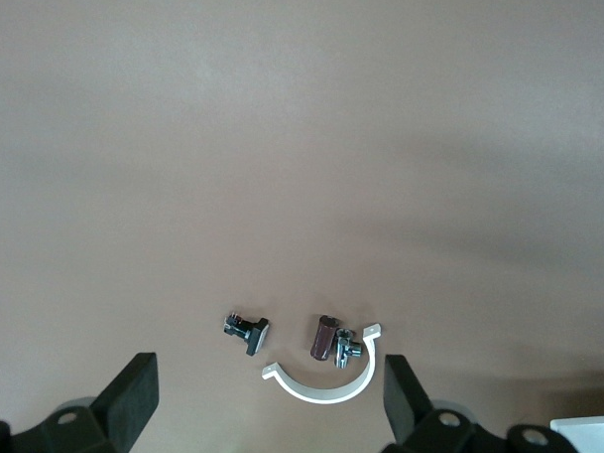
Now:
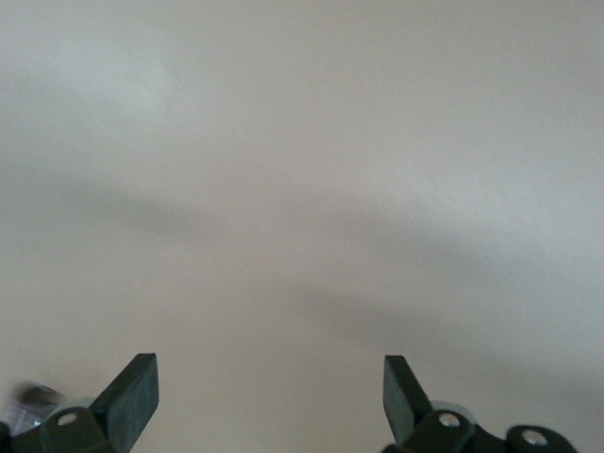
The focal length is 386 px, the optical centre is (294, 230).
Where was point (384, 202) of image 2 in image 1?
[572, 159]
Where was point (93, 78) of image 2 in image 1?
[355, 112]
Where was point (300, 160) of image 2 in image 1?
[504, 140]
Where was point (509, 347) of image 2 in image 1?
out of view
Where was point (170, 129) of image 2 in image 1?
[408, 136]
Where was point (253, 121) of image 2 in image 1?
[467, 119]
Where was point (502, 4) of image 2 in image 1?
out of view
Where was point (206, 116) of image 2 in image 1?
[434, 122]
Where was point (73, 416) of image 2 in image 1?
on the gripper
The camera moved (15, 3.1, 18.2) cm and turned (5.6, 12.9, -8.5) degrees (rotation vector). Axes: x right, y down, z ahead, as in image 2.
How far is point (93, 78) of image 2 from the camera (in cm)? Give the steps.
In image 1: (355, 112)
Lens distortion: small
With the camera's turn undone = (355, 112) rotated by (-5.6, -12.9, 8.5) degrees = (281, 157)
Disparity in x = 281 − 93 = 188 px
Pixels from centre = 281 − 294 = -13 px
Depth = (focal length × move right − pixels from centre × move ahead) ÷ disparity = (386 × 15 − (-13) × 18.2) ÷ 188 = (5790 − (-236.6)) ÷ 188 = 6026.6 ÷ 188 = 32.1 cm
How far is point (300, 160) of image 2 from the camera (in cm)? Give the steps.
In image 1: (504, 140)
Lens distortion: small
With the camera's turn undone = (504, 140) rotated by (-5.6, -12.9, 8.5) degrees = (407, 208)
Disparity in x = 407 − 300 = 107 px
Pixels from centre = 407 − 294 = 113 px
Depth = (focal length × move right − pixels from centre × move ahead) ÷ disparity = (386 × 15 − 113 × 18.2) ÷ 107 = (5790 − 2056.6) ÷ 107 = 3733.4 ÷ 107 = 34.9 cm
